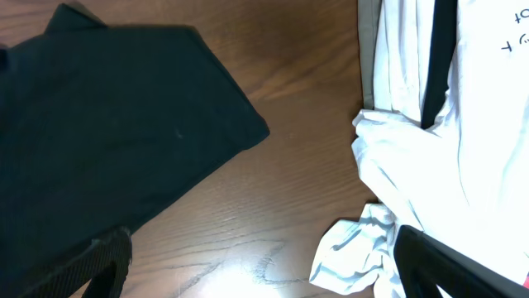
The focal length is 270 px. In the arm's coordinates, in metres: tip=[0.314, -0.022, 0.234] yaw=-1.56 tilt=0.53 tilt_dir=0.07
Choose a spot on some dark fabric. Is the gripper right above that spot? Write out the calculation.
Dark fabric: at (129, 115)
Spot straight below the gripper: (269, 194)
Error right in the picture ≈ -0.185 m
Error up in the picture ≈ 0.101 m
Picture right, in the arm's axes = (cos(yaw), sin(yaw)) = (cos(-1.56), sin(-1.56)) = (0.011, -1.000)
Picture up, in the arm's axes = (-sin(yaw), cos(yaw)) = (1.000, 0.011)
Move = error right · picture right + error up · picture up = -0.185 · (0.011, -1.000) + 0.101 · (1.000, 0.011) = (0.099, 0.186) m
Target = tip + move = (0.314, -0.022) + (0.099, 0.186) = (0.413, 0.164) m
Distance to move = √(0.099² + 0.186²) = 0.211 m
Lined up (within 0.02 m)? 0.211 ≥ 0.02, so no
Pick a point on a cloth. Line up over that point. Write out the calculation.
Cloth: at (445, 172)
Spot straight below the gripper: (269, 194)
Error right in the picture ≈ 0.189 m
Error up in the picture ≈ 0.028 m
Picture right, in the arm's axes = (cos(yaw), sin(yaw)) = (cos(-1.56), sin(-1.56)) = (0.011, -1.000)
Picture up, in the arm's axes = (-sin(yaw), cos(yaw)) = (1.000, 0.011)
Move = error right · picture right + error up · picture up = 0.189 · (0.011, -1.000) + 0.028 · (1.000, 0.011) = (0.030, -0.189) m
Target = tip + move = (0.314, -0.022) + (0.030, -0.189) = (0.344, -0.211) m
Distance to move = √(0.030² + (-0.189)²) = 0.191 m
Lined up before moving (within 0.02 m)? 0.191 ≥ 0.02, so no
